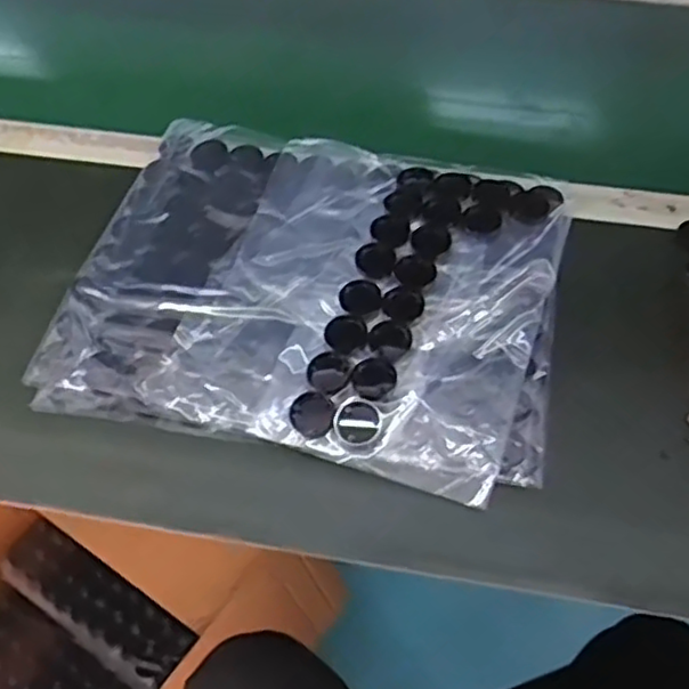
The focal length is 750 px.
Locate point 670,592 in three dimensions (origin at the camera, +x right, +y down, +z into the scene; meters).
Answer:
(0.194, 0.148, 0.437)

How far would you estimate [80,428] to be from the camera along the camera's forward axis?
0.52m

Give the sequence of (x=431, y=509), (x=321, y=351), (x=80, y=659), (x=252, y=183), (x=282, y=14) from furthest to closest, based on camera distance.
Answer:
(x=80, y=659) → (x=282, y=14) → (x=252, y=183) → (x=321, y=351) → (x=431, y=509)

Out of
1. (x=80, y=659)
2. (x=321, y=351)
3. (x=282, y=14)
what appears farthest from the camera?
(x=80, y=659)

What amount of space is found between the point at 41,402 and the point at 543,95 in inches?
31.90

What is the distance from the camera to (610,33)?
0.85 metres

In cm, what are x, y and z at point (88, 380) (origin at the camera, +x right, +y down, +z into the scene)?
(-17.7, 2.5, 52.6)

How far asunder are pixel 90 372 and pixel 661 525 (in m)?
0.39

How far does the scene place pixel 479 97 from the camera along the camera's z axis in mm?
1110

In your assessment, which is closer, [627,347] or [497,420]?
[497,420]

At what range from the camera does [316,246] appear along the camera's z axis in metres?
0.57

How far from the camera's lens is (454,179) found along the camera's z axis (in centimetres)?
59.5

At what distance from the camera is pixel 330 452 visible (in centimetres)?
48.3

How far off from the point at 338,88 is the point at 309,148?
37.9 centimetres

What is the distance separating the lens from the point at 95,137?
0.68 metres

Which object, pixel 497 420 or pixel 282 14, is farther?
pixel 282 14

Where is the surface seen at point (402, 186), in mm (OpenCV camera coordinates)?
(47, -127, 600)

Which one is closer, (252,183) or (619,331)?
(619,331)

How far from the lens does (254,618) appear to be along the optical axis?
885 mm

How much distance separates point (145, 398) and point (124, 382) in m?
0.02

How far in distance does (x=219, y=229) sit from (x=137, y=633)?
0.66 meters

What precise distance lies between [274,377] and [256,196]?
0.555ft

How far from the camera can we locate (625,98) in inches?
37.23
